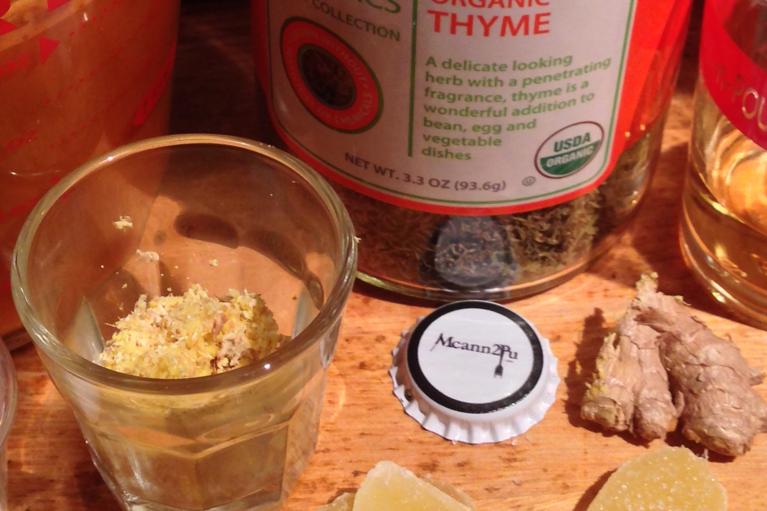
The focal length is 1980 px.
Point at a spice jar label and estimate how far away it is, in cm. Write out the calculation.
Location: (458, 49)
Edge pixels: (256, 27), (674, 60)
Size in pixels = √((674 - 256)² + (60 - 27)²) = 419 px
Physical size ≈ 7.8 cm
Depth = focal length · physical size / size in pixels = 1980 · 7.8 / 419 = 36.9 cm
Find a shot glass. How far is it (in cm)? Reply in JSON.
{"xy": [175, 250], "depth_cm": 39.4}
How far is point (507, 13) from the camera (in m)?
0.353
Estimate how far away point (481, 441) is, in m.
0.385
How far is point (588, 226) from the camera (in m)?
0.407
